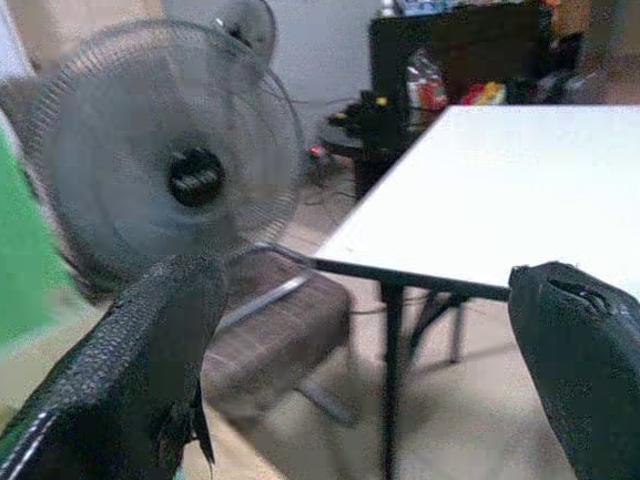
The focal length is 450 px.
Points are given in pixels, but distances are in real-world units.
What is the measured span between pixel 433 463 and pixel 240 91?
2.584 feet

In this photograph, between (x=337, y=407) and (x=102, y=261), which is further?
(x=337, y=407)

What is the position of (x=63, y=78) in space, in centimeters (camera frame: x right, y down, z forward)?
(-33.9, -21.5, 60.1)

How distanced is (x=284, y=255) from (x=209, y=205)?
291 millimetres

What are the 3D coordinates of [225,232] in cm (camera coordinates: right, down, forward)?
(-17.1, -1.4, 82.4)

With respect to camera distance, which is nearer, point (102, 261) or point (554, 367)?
point (554, 367)

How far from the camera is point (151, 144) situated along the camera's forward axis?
2.184 feet

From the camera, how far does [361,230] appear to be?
506mm

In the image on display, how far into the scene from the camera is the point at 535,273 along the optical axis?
9.2 centimetres

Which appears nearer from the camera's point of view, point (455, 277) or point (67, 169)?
point (455, 277)

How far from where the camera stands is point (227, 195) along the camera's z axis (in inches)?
30.17

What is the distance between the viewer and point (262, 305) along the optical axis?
0.832 metres

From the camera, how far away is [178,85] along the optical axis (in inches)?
26.88

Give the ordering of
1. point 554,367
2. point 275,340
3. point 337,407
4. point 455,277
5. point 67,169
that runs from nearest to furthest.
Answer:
1. point 554,367
2. point 455,277
3. point 67,169
4. point 275,340
5. point 337,407

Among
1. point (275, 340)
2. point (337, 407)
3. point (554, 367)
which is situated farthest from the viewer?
point (337, 407)

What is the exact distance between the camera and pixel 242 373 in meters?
0.733

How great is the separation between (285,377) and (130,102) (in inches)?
19.81

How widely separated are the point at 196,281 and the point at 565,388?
0.069m

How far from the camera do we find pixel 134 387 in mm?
63

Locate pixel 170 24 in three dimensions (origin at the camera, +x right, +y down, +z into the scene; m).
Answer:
(-0.223, -0.320, 0.672)

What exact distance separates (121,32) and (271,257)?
0.512 m

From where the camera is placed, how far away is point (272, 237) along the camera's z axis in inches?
36.88

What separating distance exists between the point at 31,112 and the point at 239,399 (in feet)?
1.675
